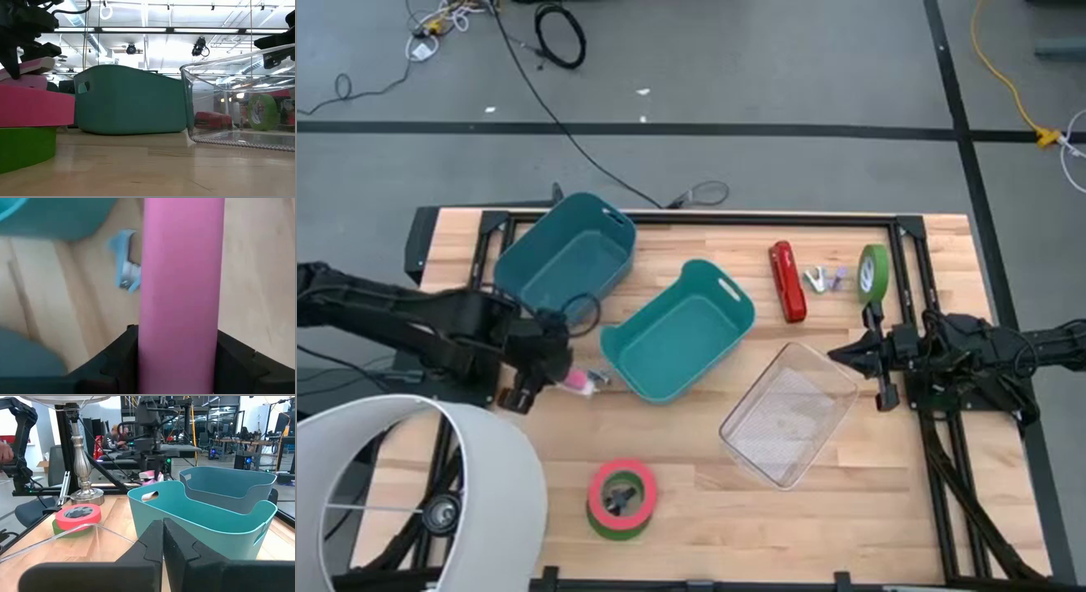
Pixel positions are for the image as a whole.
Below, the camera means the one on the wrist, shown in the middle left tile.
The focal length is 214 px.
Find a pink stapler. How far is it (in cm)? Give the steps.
Location: (181, 292)
Opposite edges: (141, 296), (218, 299)
Apparent span = √((218 - 141)² + (299 - 296)²) = 77 px
Actual span ≈ 2.8 cm
Depth = focal length · actual span / apparent span = 214 · 2.8 / 77 = 7.8 cm
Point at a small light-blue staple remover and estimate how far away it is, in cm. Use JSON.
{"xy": [126, 269], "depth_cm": 20.0}
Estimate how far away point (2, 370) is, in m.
0.147
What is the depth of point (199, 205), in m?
0.075
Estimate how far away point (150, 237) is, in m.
0.075
